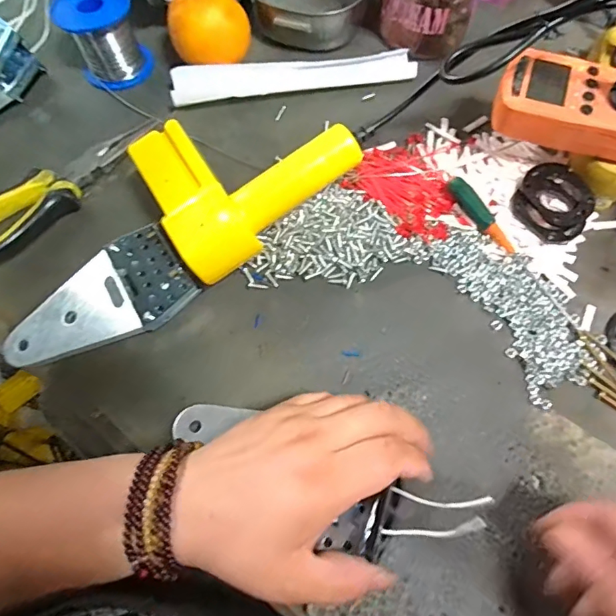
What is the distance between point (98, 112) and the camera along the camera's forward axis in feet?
1.434

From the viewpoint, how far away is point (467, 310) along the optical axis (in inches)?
13.19

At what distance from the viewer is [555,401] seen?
304mm

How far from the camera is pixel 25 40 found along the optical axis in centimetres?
42.0

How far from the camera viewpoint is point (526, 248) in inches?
13.61

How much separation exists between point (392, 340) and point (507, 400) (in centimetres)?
8.7

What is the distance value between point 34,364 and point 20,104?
259mm

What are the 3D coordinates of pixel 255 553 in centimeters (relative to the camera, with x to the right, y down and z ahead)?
(-2.4, 11.5, 22.5)

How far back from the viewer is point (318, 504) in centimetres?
22.2

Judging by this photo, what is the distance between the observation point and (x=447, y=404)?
309 mm

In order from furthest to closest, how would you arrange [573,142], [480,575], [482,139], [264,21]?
[264,21]
[482,139]
[573,142]
[480,575]

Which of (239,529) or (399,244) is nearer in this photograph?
(239,529)

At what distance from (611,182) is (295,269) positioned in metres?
0.256

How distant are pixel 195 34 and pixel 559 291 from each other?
0.371 m

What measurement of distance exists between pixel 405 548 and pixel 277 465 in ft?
0.366

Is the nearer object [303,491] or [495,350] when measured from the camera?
[303,491]

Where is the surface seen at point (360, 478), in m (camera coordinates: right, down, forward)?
(0.026, 0.083, 0.227)

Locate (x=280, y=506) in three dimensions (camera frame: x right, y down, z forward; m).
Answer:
(-0.012, 0.093, 0.222)

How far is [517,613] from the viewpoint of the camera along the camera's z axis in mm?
265

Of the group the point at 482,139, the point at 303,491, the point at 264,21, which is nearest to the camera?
the point at 303,491

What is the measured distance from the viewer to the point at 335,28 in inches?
16.91

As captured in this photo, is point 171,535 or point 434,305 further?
point 434,305

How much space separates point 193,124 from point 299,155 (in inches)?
5.56
